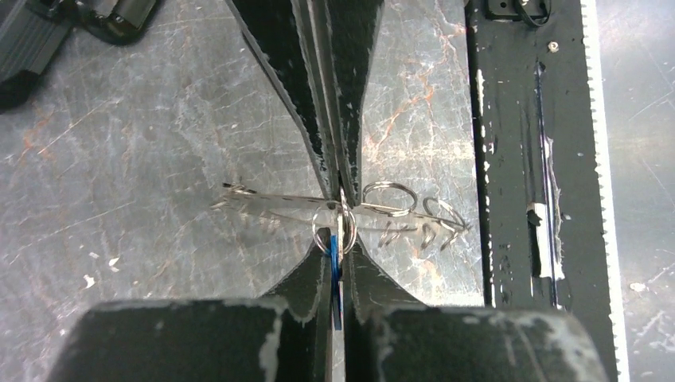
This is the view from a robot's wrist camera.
Operator: Where along the depth axis is the spot at <417, 139>, counting from the camera? Answer in a sentence.
Robot: The distance between the lens and the spot at <417, 139> is 325 mm.
Operator: Please compute the straight-line distance between the spot at <126, 204> and the spot at <577, 62>. Answer in a sentence.
Robot: The straight-line distance between the spot at <126, 204> and the spot at <577, 62> is 449 mm.
Operator: How far is the spot at <126, 204> from me, looking through this camera? Answer in a sentence.
Robot: The spot at <126, 204> has a depth from the camera of 301 mm.
Operator: Tell me if the spot at <575, 113> is nearer to the camera than 690 mm.
Robot: Yep.
Operator: Quick one: depth of the spot at <577, 62>? Answer in a sentence.
Robot: The depth of the spot at <577, 62> is 340 mm.
Operator: Now find how far the spot at <263, 90> is from the spot at <417, 139>. Answer in a sentence.
Robot: A straight line from the spot at <417, 139> to the spot at <263, 90> would be 150 mm long.
